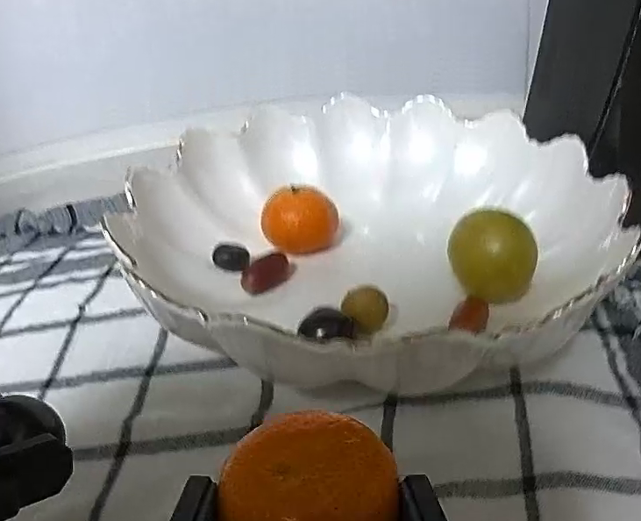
Give me the range from the camera to the spot at pixel column 112, row 164.
A) 29.3 inches B) 17.6 inches C) 10.6 inches D) 48.6 inches
Answer: B
Give me the range from the camera to the spot at pixel column 588, row 468.
A) 25.1 inches B) 45.4 inches C) 7.6 inches D) 13.8 inches
Answer: C
Give me the range from the camera to the spot at pixel column 195, row 367.
A) 22.5 inches B) 48.0 inches C) 10.5 inches D) 102.5 inches
Answer: C
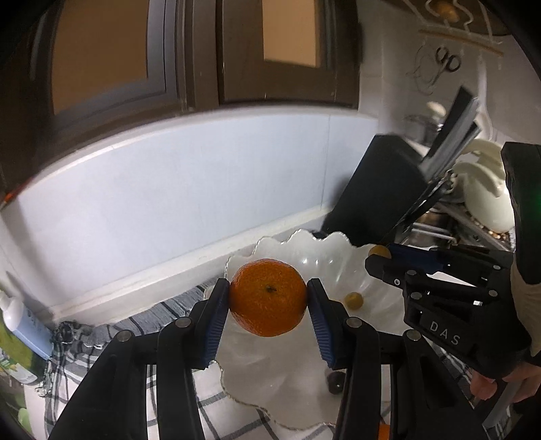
Give me the range from the camera to the spot at pixel column 169, row 256.
A) 11.5 inches B) 5.7 inches
Answer: A
Give me the range from the camera to the spot at pixel column 223, row 257.
A) 8.5 inches B) 13.1 inches C) 5.5 inches D) 20.3 inches
Answer: B
Give me the range from the camera to the spot at pixel column 326, row 301.
A) 3.7 inches B) 1.0 inches C) 0.5 inches D) 1.9 inches
Answer: A
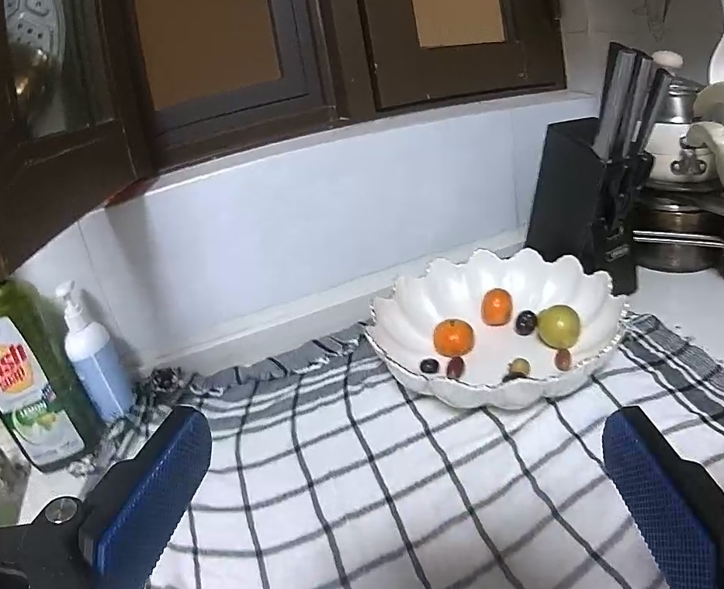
Give me the range from the camera to the spot at pixel column 46, row 479.
A) 9.1 inches B) 17.8 inches C) 34.7 inches
Answer: B
Give me the range from the camera to the spot at pixel column 494, row 99.
A) 26.6 inches B) 15.8 inches C) 44.9 inches
Answer: A
Give me the range from the camera to the spot at pixel column 79, row 224.
A) 19.4 inches B) 10.8 inches C) 6.0 inches
Answer: A
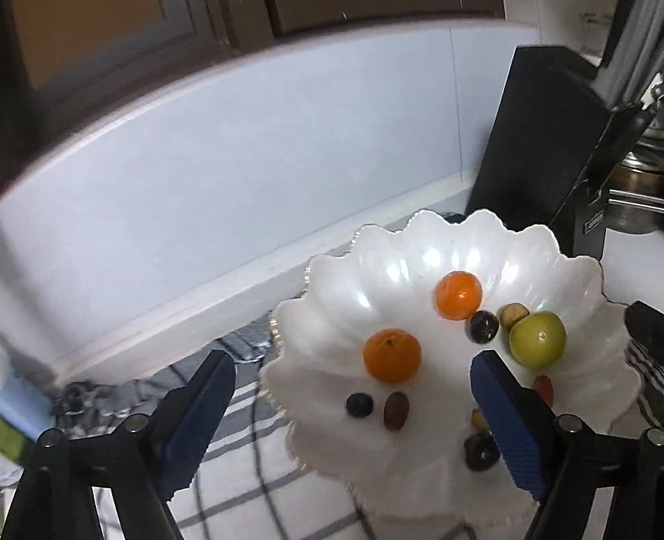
Give me the range from the camera to the spot at pixel column 560, row 448.
A) 1.1 inches B) 2.4 inches
Answer: B
Give me the range from the camera to the spot at pixel column 303, row 462.
A) 1.2 inches B) 6.8 inches C) 3.8 inches D) 2.2 inches
Answer: B
Give me the range from the camera to the spot at pixel column 431, row 349.
A) 22.5 inches B) 11.2 inches C) 5.6 inches
Answer: B
